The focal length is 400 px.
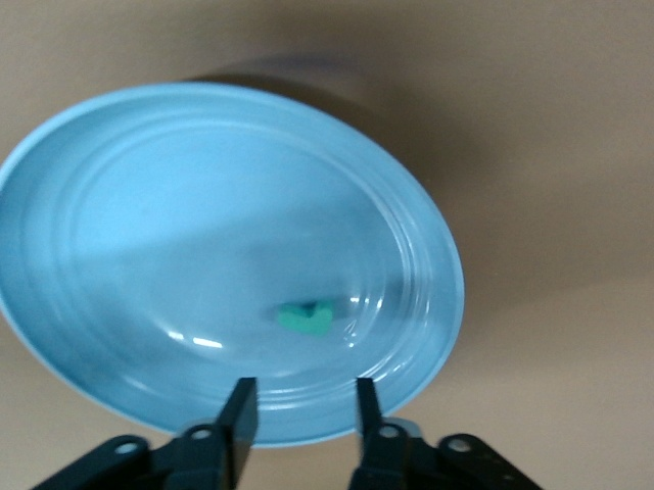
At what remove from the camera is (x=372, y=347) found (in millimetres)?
201

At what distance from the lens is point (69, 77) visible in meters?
0.135

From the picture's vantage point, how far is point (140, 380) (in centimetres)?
20.6

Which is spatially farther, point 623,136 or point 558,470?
point 558,470

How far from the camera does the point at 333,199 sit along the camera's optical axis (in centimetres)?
15.7

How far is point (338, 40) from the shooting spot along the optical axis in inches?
5.16

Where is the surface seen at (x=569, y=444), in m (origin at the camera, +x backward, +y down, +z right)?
(-0.265, 0.132, 0.162)

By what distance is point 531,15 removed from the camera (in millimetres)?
127

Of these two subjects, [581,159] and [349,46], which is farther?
[581,159]

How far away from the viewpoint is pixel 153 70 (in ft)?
0.444

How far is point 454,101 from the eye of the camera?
0.142m

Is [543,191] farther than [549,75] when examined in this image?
Yes

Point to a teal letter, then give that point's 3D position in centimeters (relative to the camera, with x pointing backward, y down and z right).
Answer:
(305, 320), at (-19.0, 3.4, -1.2)

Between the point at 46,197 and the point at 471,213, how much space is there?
16.9 cm

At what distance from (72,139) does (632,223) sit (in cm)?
22.3

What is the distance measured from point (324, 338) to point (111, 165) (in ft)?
0.400

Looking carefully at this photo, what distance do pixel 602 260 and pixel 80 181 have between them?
22.5 cm

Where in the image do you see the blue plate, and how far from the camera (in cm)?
(154, 256), 17.2 cm

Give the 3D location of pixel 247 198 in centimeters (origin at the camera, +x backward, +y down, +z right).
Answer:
(-15.8, -2.0, -3.3)
